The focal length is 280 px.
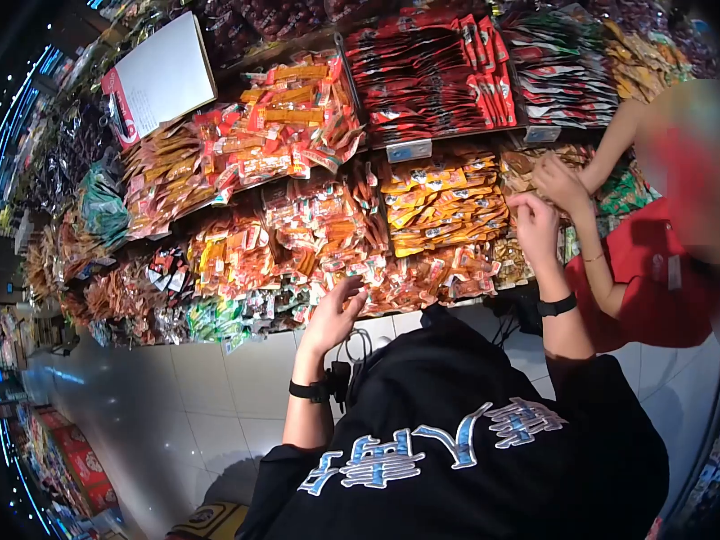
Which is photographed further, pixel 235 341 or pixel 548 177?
pixel 235 341

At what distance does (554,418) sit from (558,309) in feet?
0.670

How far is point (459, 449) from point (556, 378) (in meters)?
0.264

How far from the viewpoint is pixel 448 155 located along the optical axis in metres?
0.579

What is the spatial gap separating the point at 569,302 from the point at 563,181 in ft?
0.713

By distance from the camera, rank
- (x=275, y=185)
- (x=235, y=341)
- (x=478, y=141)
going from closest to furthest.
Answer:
(x=478, y=141) → (x=275, y=185) → (x=235, y=341)

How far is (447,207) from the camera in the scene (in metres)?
0.593

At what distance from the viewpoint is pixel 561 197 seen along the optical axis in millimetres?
395

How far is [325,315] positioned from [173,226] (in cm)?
64.3

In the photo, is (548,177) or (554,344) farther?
(548,177)

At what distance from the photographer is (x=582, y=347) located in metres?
0.318

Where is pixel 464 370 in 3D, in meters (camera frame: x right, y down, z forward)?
(0.146, 0.141, 0.350)

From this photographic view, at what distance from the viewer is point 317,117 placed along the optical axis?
43.0 cm

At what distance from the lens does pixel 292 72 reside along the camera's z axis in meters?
0.412

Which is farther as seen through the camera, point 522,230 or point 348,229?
point 348,229

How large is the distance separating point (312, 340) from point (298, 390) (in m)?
0.084

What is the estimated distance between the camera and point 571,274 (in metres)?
0.692

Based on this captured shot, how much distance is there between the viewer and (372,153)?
58.9 cm

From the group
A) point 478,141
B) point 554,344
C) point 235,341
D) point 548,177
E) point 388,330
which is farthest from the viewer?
point 388,330

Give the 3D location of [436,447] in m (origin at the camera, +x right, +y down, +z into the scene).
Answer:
(0.071, 0.165, 0.213)

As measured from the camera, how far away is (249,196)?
0.651m

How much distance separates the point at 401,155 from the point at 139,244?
2.836 ft

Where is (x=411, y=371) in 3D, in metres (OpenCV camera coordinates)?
(0.078, 0.153, 0.396)
